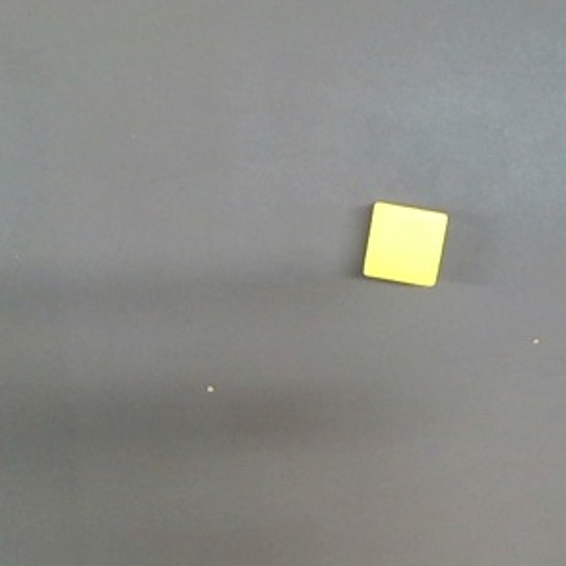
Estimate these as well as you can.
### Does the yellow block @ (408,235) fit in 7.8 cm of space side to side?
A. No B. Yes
B. Yes

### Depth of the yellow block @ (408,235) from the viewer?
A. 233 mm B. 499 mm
B. 499 mm

